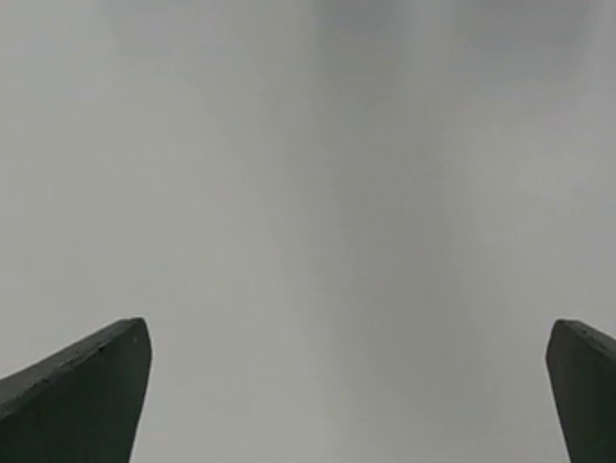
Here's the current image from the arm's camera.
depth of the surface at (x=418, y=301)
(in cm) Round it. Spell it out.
twenty-nine centimetres
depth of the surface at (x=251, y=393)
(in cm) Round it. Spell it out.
thirty-five centimetres
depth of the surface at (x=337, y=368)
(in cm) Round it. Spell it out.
thirty-three centimetres
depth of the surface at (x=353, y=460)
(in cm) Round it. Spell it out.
thirty-six centimetres
